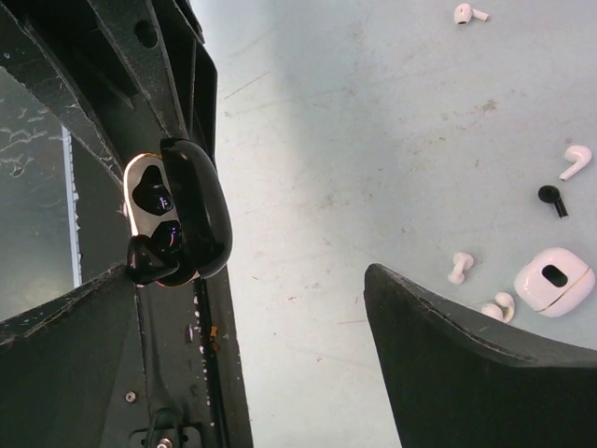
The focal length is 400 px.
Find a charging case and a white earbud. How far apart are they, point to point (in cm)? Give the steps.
Charging case: pixel (555, 280), depth: about 31.7 cm
White earbud: pixel (576, 154), depth: about 33.6 cm
Gap in the image plane: about 10.9 cm
Depth gap = 33.6 - 31.7 = 1.9 cm
Total distance = sqrt(gap in the image plane^2 + depth gap^2) = sqrt(10.9^2 + 1.9^2) = 11.1 cm
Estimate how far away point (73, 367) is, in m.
0.098
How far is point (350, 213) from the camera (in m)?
0.375
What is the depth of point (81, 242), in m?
0.419
